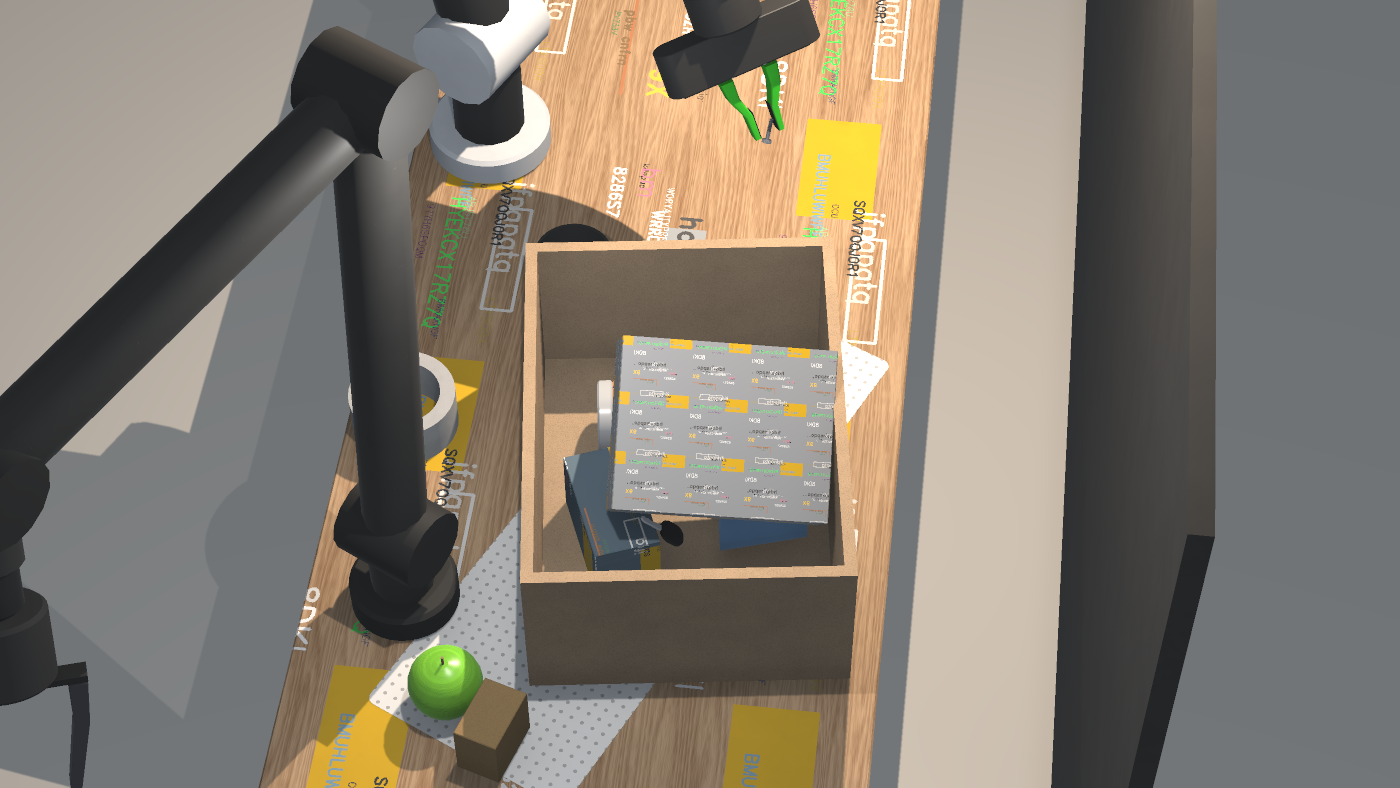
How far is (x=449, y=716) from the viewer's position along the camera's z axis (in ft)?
8.445

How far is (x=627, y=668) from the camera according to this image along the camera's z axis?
260.9cm

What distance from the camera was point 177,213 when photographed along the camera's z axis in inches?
152.94

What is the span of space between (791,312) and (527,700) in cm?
50.7

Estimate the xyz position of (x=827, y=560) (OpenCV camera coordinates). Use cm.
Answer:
(12.3, 16.1, 271.2)

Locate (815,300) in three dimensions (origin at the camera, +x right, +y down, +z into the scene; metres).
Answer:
(0.115, -0.093, 2.803)

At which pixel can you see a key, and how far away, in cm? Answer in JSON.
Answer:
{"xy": [667, 531], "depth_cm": 265.1}

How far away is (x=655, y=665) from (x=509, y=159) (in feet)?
2.147

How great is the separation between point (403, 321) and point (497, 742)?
1.354 feet

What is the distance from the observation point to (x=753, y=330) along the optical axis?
283.8cm

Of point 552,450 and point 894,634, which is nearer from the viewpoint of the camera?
point 552,450

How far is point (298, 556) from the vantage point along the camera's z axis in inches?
138.96

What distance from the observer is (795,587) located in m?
2.511

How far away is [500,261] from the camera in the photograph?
116.18 inches

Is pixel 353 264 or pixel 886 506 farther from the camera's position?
pixel 886 506

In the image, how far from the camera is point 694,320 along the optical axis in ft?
9.261

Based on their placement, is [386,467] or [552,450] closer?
[386,467]

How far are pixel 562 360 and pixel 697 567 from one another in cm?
29.0
